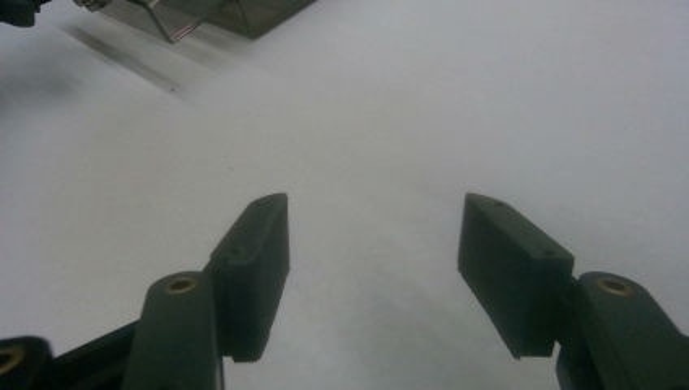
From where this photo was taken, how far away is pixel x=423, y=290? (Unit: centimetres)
Roughly 16.0 centimetres.
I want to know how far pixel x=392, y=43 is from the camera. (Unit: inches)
Estimated at 11.1 inches.
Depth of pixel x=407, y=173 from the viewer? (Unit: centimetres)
Depth: 20.1 centimetres.
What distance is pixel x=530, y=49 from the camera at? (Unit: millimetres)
256 millimetres, roughly.
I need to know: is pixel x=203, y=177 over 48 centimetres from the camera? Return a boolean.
false
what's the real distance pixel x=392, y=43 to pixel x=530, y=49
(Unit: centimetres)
My estimate is 10.2 centimetres.
